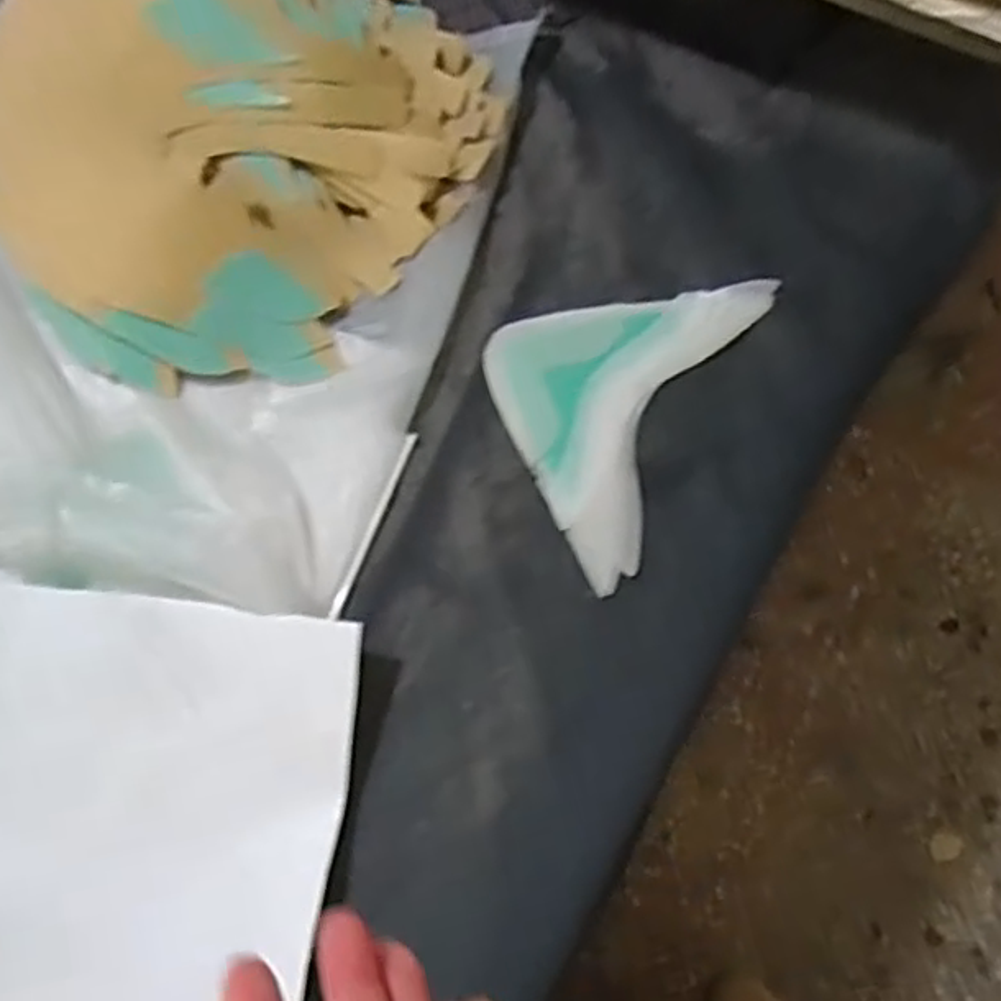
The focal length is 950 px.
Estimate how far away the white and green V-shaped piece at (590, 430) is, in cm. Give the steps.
Opposite edges: (759, 280), (597, 597)
Real size ≈ 19.4 cm
Size in pixels = √((759 - 597)² + (597 - 280)²) = 356 px
Distance from the camera = focal length × real size / size in pixels = 950 × 19.4 / 356 = 51.8 cm
